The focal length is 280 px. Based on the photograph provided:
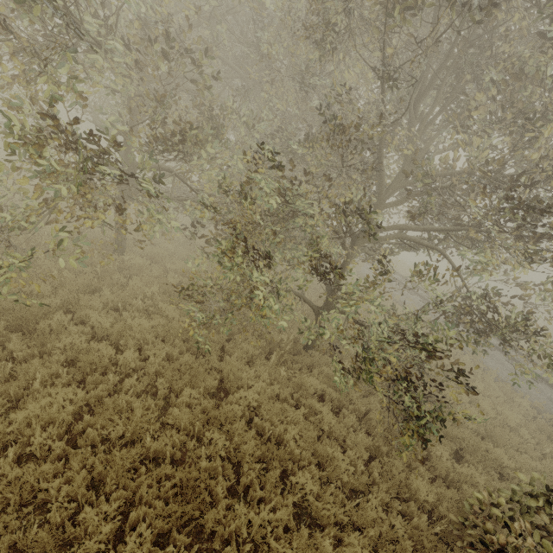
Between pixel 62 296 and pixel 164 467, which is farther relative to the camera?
pixel 62 296

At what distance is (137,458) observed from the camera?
15.2ft

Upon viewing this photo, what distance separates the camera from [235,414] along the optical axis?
559 centimetres

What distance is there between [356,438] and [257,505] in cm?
281

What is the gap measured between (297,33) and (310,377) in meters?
8.36

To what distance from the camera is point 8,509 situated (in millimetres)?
3482

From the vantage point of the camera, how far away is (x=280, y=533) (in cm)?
439

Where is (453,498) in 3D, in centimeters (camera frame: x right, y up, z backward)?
(381, -478, -597)

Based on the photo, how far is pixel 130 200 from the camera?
9086 millimetres

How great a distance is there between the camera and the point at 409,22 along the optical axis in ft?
13.0

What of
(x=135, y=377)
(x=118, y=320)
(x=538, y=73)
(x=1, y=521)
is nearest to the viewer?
(x=1, y=521)

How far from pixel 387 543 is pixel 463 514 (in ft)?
5.80

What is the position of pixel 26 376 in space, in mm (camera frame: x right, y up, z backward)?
(-4580, -1827, -5062)

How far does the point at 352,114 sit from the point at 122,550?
940cm

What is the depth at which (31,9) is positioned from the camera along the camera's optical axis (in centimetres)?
364

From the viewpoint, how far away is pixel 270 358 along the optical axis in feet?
27.5

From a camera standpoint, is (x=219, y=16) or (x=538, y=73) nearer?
(x=538, y=73)

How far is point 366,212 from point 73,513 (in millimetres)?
6463

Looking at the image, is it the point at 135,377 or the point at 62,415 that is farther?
the point at 135,377

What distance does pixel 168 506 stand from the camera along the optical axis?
411cm

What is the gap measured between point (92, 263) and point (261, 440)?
7.90 metres

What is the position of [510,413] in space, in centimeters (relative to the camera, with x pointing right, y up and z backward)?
(761, -446, -901)

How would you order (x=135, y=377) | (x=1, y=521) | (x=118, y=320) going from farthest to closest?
(x=118, y=320) > (x=135, y=377) > (x=1, y=521)
